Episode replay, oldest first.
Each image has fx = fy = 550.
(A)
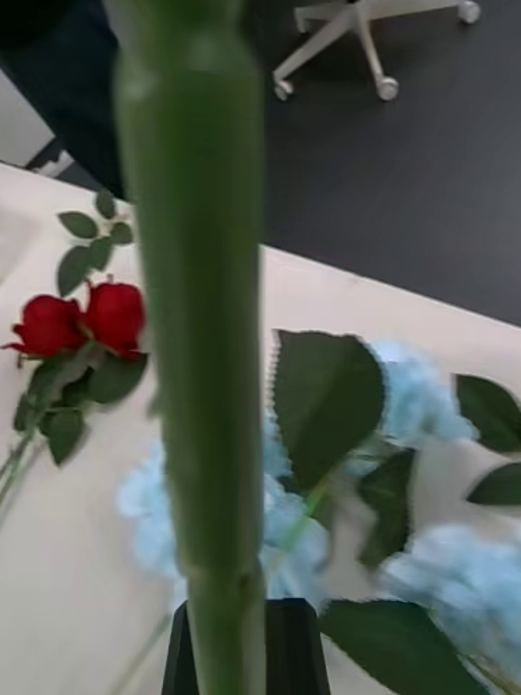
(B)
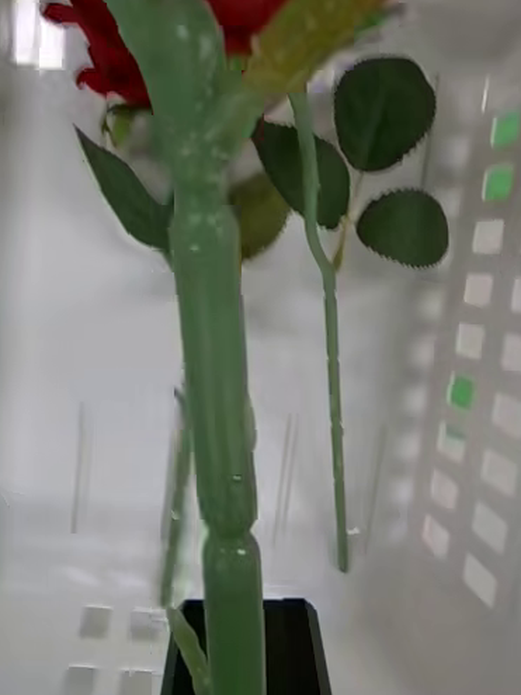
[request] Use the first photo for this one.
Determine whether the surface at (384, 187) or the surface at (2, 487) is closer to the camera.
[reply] The surface at (2, 487)
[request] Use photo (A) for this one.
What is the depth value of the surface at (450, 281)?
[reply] 53 inches
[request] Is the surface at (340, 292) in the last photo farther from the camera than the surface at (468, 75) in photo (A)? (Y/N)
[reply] N
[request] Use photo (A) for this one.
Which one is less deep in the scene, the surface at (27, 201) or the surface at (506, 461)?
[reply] The surface at (506, 461)
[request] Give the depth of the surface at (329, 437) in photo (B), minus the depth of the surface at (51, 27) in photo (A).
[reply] -24 inches
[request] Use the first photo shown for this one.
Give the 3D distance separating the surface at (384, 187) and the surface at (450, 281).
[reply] 15 inches
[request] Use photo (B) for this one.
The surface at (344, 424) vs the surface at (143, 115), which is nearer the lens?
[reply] The surface at (143, 115)
